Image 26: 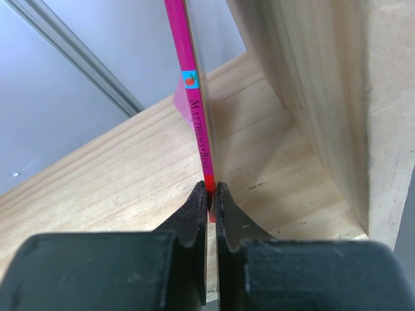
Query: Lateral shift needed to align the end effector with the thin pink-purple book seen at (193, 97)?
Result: 7 mm left.
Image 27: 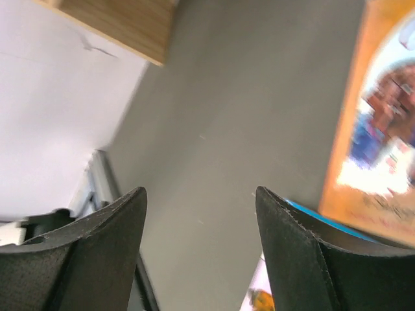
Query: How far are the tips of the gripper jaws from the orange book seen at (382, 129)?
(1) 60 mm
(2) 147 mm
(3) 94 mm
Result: 2
